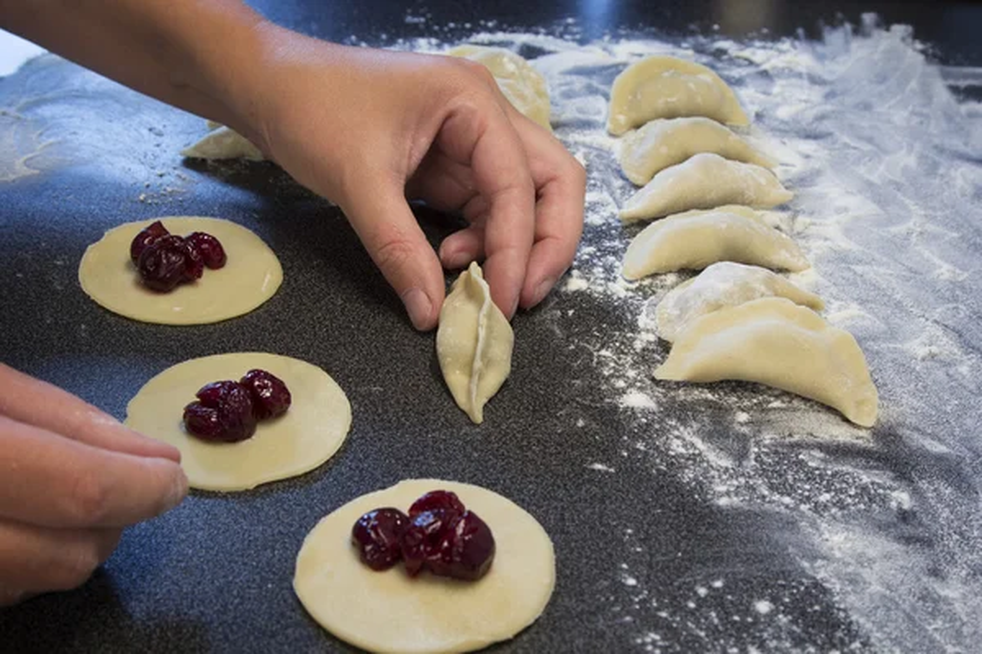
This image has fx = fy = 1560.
Operator: Estimate the distance from the camera to the row of dumplings at (722, 244). Tell me briefly.
Robot: Maybe 641 millimetres.
Operator: Estimate the distance from the camera to the pile of cherries at (426, 538). Tell me briefly.
Robot: Maybe 475 millimetres.
Operator: Estimate the distance from the camera to the flat dough round at (270, 437). Tell me briefly.
Robot: Maybe 528 millimetres.
Operator: Estimate the distance from the camera to the dumpling at (776, 355). Tell me briefly.
Robot: Maybe 567 millimetres.
